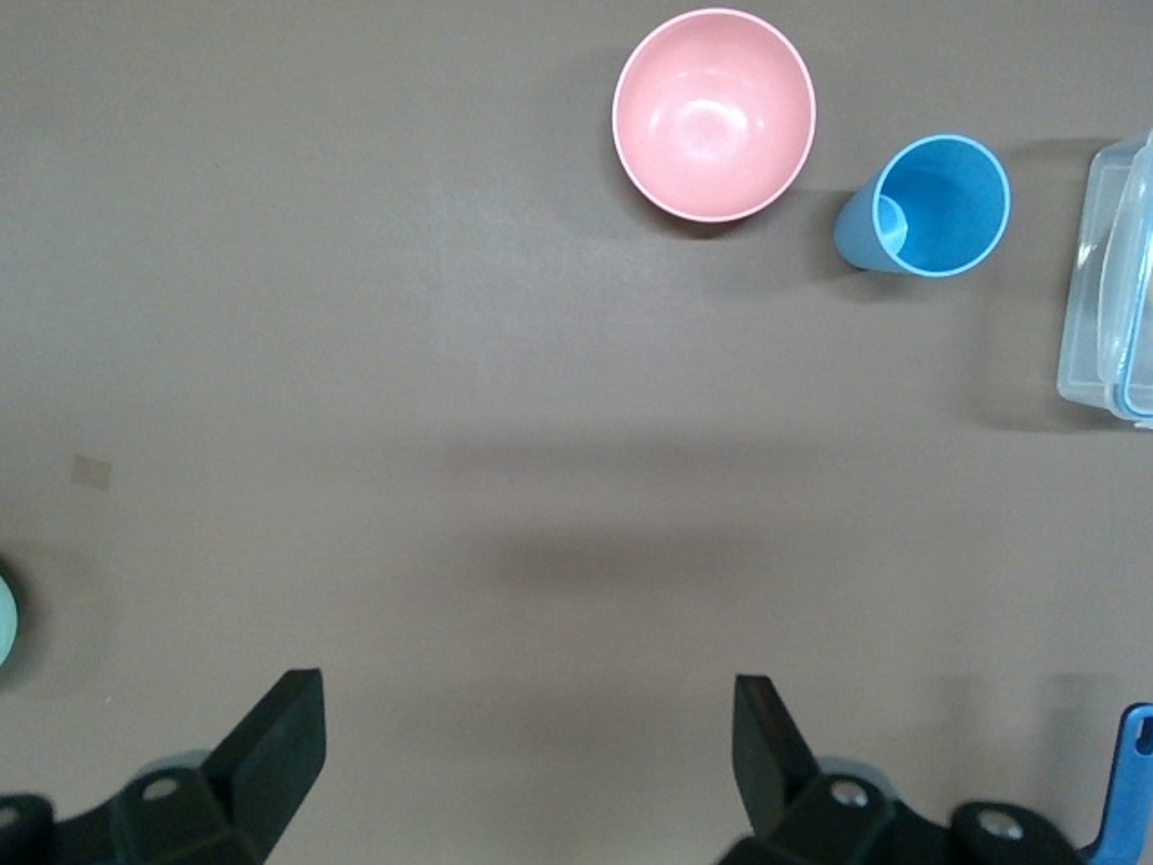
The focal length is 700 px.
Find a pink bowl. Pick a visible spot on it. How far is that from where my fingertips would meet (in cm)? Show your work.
Where the fingertips would meet: pixel (535, 689), depth ≈ 16.4 cm
Pink bowl: pixel (714, 103), depth ≈ 49.6 cm
Ahead = object depth - fingertip depth = 49.6 - 16.4 = 33.2 cm
Right of the fingertips ≈ 10.6 cm
Down from the fingertips ≈ -29.7 cm
Distance = sqrt(ahead^2 + right^2 + down^2) = sqrt(33.2^2 + 10.6^2 + (-29.7)^2) = 45.8 cm
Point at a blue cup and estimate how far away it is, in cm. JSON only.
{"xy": [930, 215], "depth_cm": 48.7}
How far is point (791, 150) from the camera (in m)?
0.474
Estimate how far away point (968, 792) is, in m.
0.588
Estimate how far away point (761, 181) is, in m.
0.488
